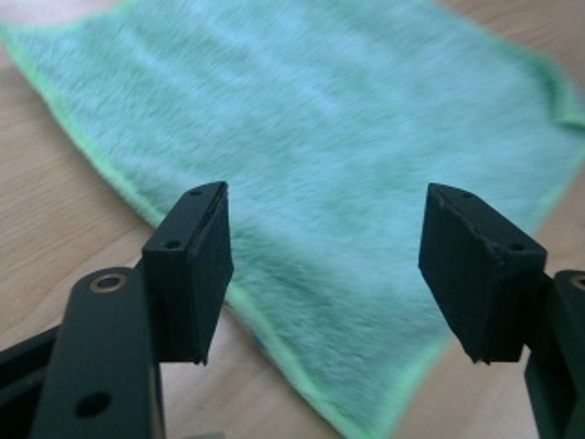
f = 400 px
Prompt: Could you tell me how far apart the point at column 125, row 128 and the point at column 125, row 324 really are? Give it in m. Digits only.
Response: 0.149

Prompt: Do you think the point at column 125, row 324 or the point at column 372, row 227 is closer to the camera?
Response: point at column 125, row 324

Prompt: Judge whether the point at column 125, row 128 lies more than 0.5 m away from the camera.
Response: No

